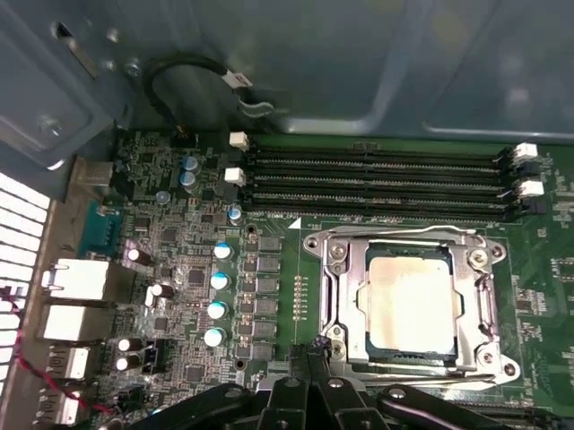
Input: Of the two, the cpu near (411, 303) and point (30, 15), which one is farther back?
Output: The cpu near (411, 303)
Input: Of the two, point (552, 109) and point (336, 391), which one is farther back?
Output: Point (552, 109)
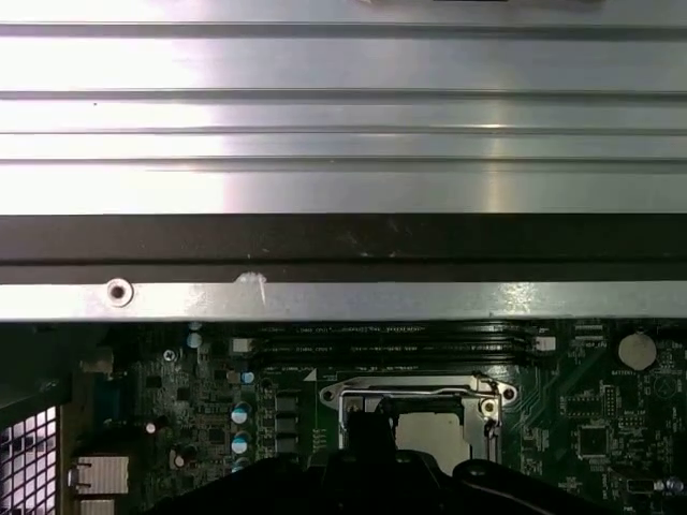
Input: Of the two, the cpu near (436, 433) and point (625, 149), which one is farther back?
Output: Point (625, 149)
Input: Of the two, point (326, 275) and point (20, 56), which one is farther back?
Output: Point (20, 56)
